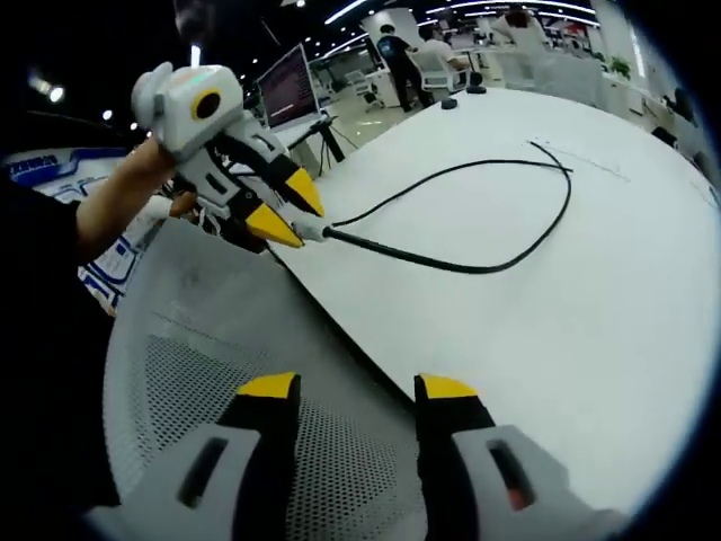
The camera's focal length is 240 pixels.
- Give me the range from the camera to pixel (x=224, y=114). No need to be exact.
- 14 centimetres.
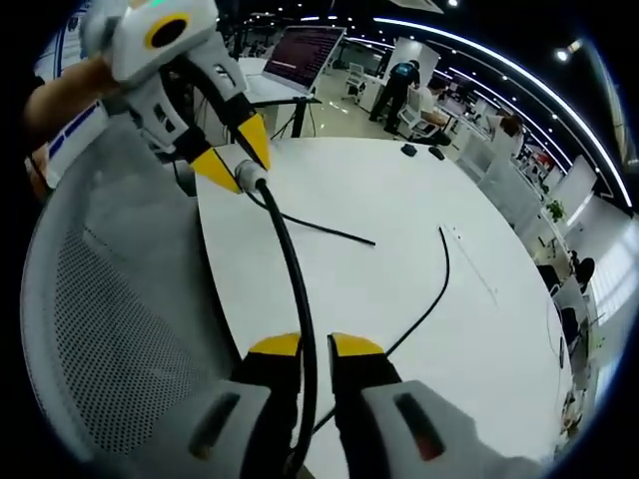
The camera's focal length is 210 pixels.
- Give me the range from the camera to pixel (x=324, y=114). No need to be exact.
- 295 centimetres.
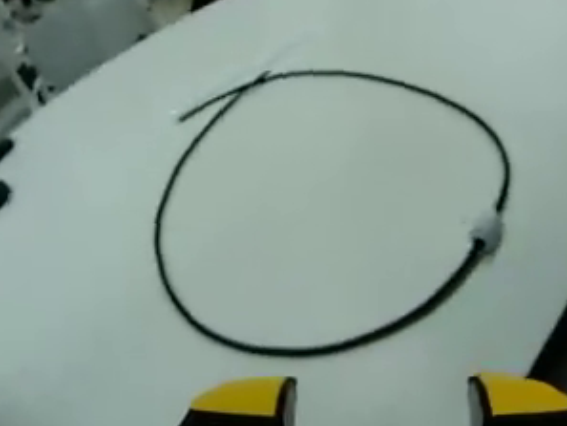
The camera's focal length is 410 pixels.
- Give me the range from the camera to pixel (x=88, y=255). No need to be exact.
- 44 centimetres.
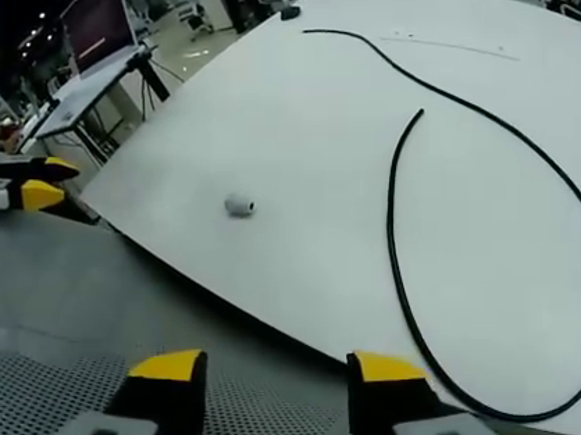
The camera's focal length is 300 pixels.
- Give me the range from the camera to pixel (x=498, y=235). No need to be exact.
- 22 centimetres.
